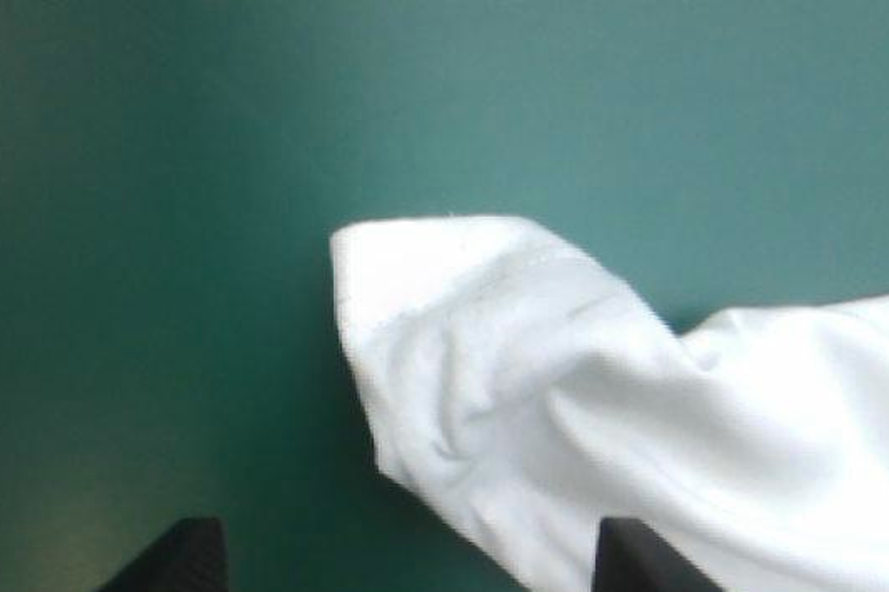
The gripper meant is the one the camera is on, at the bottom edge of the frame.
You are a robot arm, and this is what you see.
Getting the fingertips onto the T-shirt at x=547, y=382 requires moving 2.9 centimetres to the right, 0.5 centimetres up and 6.2 centimetres forward.
